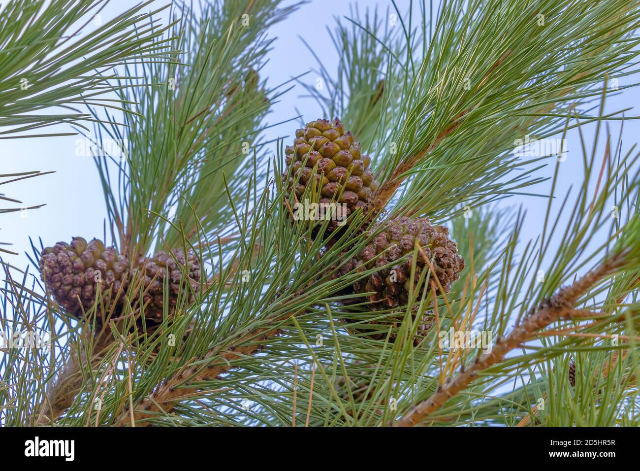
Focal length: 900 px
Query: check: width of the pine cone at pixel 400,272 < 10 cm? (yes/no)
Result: yes
